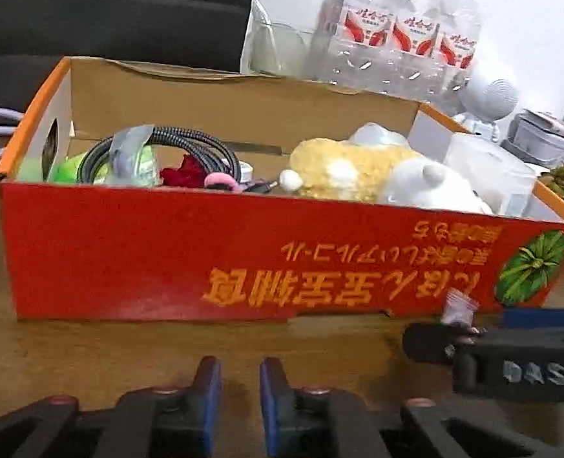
Give me the range from the camera to the point at [253, 274]. (in cm)
21.2 cm
is the point at [66, 389] further away than 25 cm from cam
No
Find the distance between the point at [420, 248] and the camera. (in cm)
23.2 cm
which is deeper the point at [63, 0] or the point at [439, 185]
The point at [63, 0]
Which is the more faraway one, the point at [185, 283] or the point at [0, 97]?
The point at [0, 97]
